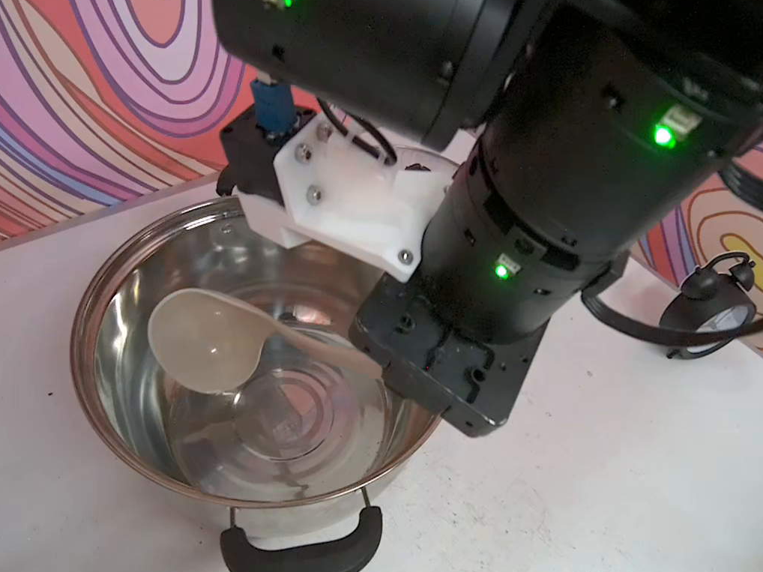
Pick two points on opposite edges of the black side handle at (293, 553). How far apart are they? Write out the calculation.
True span: about 8.0 cm
Edge pixels: (226, 564), (380, 539)
Span in pixels = sqrt((380 - 226)^2 + (564 - 539)^2) = 156 px
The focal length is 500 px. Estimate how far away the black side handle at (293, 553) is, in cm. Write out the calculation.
Distance = focal length * true span / span in pixels = 500 * 8.0 / 156 = 25.6 cm
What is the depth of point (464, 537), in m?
0.407
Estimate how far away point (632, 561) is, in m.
0.420
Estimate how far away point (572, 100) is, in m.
0.116
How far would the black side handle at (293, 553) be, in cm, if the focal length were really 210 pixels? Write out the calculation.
Distance = focal length * true span / span in pixels = 210 * 8.0 / 156 = 10.8 cm
